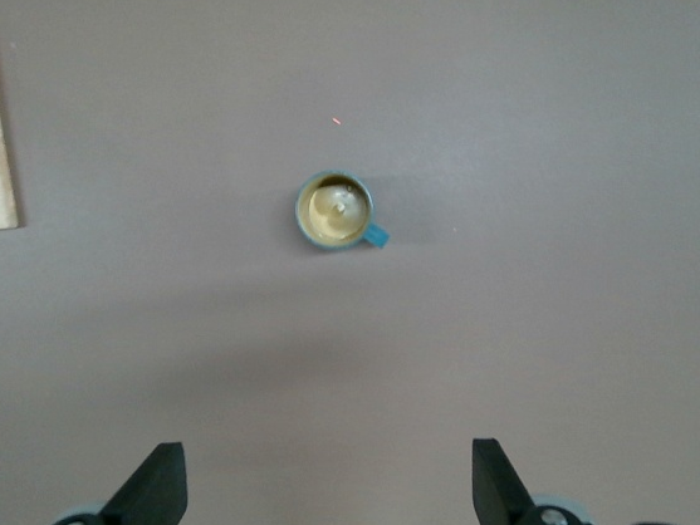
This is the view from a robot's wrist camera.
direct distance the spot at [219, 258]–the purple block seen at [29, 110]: not in this picture
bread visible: no
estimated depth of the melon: not in this picture
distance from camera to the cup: 60.8 centimeters
